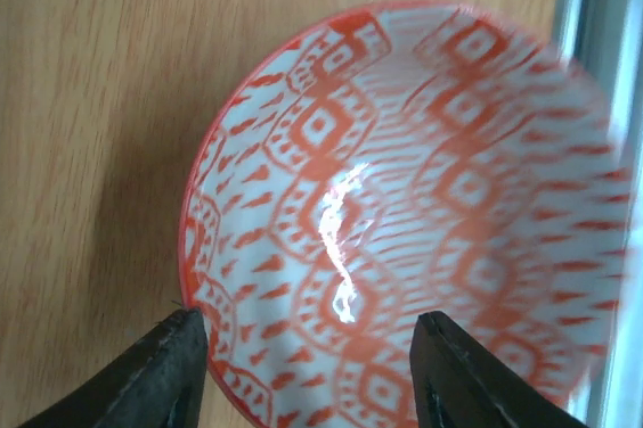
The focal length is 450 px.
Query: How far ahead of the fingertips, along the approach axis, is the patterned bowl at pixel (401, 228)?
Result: 6.0 cm
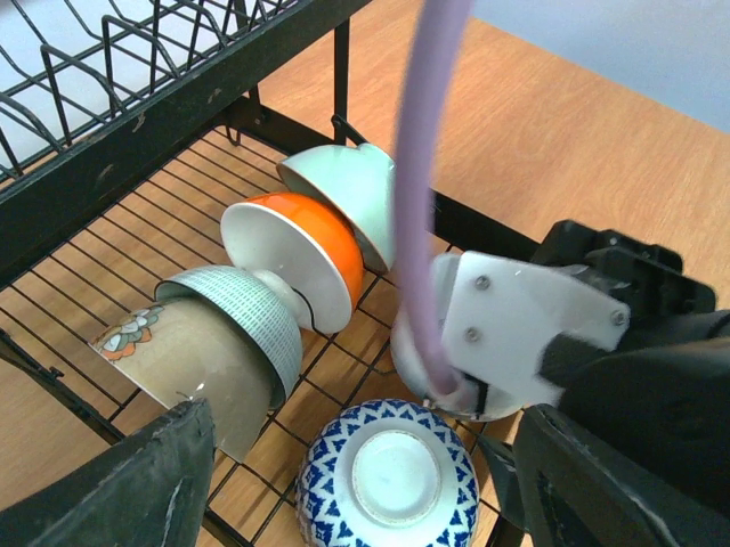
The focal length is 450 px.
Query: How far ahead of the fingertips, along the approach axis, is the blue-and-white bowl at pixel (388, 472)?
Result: 10.0 cm
